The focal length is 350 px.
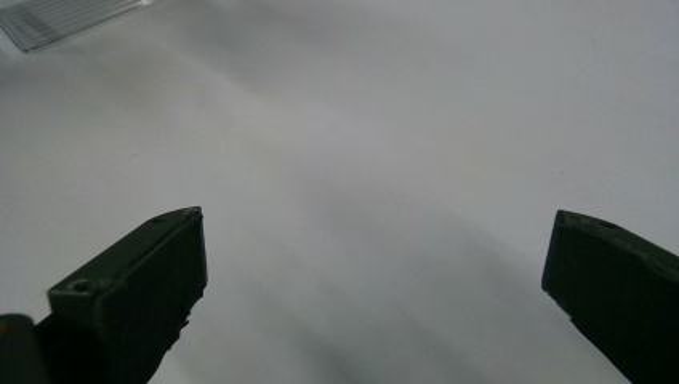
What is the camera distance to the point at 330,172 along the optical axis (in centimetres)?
17.9

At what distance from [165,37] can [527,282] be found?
0.967 feet

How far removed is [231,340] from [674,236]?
0.618 feet

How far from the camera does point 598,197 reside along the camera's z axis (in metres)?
0.162

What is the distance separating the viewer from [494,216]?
158 mm

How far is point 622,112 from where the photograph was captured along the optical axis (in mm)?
197

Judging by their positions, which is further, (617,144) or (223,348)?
(617,144)

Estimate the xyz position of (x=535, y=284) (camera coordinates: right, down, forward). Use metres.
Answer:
(0.078, 0.037, 0.138)

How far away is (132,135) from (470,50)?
0.227 m

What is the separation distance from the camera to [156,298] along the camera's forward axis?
2.71 inches

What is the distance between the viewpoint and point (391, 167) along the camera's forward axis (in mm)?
179

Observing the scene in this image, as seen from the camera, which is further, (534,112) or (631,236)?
(534,112)

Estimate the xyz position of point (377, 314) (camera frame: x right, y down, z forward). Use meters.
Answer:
(0.015, 0.047, 0.134)

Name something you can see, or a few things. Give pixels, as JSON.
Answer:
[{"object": "clear tray", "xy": [64, 16]}]

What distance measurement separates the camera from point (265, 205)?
0.552 ft

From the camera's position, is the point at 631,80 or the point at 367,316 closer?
the point at 367,316

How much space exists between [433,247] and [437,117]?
86mm

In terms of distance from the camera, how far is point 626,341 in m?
0.069
